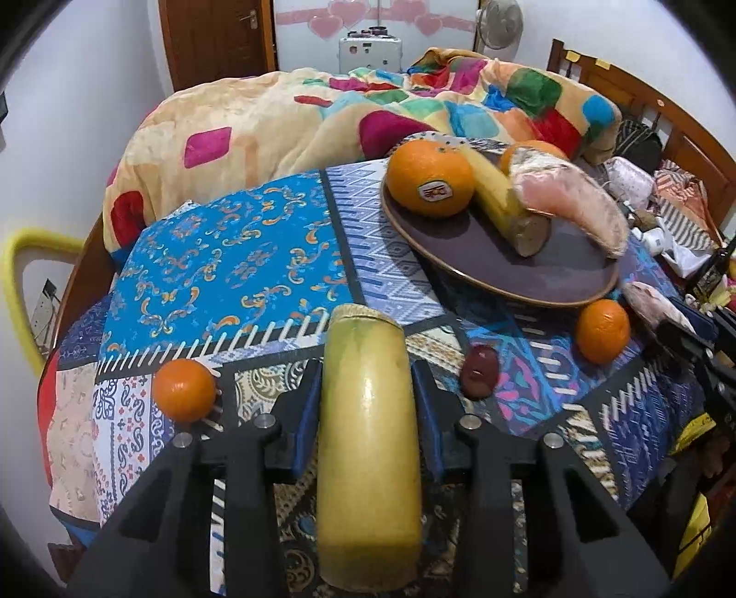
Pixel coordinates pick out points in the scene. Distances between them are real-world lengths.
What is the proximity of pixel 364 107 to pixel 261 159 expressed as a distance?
18.3cm

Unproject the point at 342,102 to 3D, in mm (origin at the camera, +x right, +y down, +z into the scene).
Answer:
(-44, -332, 401)

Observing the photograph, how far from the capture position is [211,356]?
0.139 metres

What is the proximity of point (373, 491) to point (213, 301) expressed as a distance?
0.482 feet

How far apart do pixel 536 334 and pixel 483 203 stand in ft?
0.326

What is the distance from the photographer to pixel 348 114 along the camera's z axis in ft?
1.231

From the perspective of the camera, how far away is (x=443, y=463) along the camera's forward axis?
6.4cm

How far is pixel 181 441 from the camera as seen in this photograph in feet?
0.202

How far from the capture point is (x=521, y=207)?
150 mm

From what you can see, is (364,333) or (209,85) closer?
(364,333)

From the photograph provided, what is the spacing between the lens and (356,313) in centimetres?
11.8

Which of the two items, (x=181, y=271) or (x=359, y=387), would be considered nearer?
(x=359, y=387)

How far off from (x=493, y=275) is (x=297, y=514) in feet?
0.533

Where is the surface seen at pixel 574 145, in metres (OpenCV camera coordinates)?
(0.465, -0.342, 0.443)

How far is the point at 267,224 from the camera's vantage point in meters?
0.208

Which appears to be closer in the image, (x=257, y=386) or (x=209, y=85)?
(x=257, y=386)

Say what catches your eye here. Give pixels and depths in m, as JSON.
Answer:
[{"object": "colourful blanket", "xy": [285, 119], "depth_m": 0.407}, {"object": "large pomelo segment", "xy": [570, 202], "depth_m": 0.143}, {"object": "brown plate", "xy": [506, 271], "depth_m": 0.163}, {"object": "dark red fruit", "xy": [480, 372], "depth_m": 0.121}, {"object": "patchwork cloth", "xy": [239, 257], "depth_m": 0.186}]

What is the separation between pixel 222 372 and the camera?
0.134m
